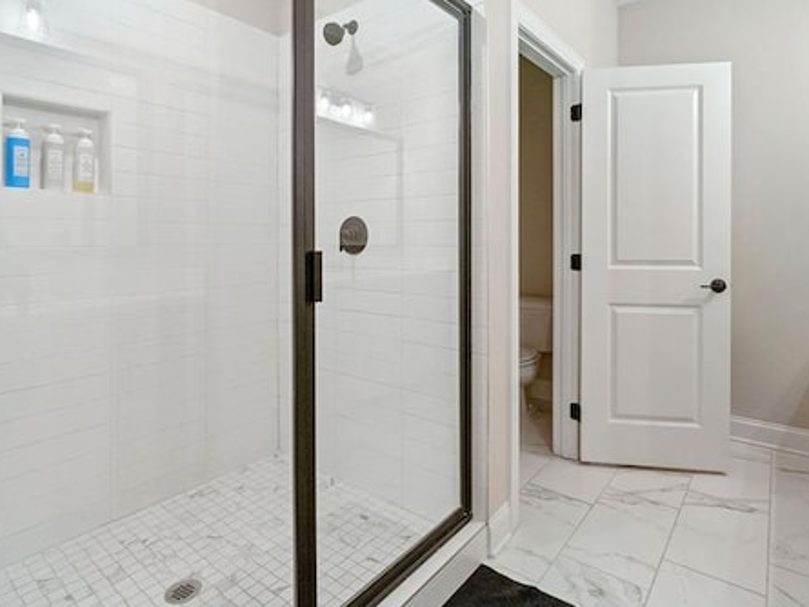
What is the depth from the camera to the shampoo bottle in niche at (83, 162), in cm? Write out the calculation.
Edge pixels: (84, 131), (84, 193)
Actual size across the view ≈ 22.9 cm
Size in the image = 193 − 131 = 62 px
Focal length ≈ 520 px
Depth = focal length × actual size ÷ size in the image = 520 × 22.9 ÷ 62 = 192.1 cm
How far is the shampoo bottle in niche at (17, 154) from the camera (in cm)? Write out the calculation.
Edge pixels: (18, 120), (17, 188)
Actual size across the view ≈ 22.9 cm
Size in the image = √((18 − 17)² + (188 − 120)²) = 68 px
Depth = focal length × actual size ÷ size in the image = 520 × 22.9 ÷ 68 = 175.1 cm
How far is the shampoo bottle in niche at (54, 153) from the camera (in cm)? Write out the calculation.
Edge pixels: (53, 125), (53, 189)
Actual size across the view ≈ 22.7 cm
Size in the image = 189 − 125 = 64 px
Depth = focal length × actual size ÷ size in the image = 520 × 22.7 ÷ 64 = 184.4 cm
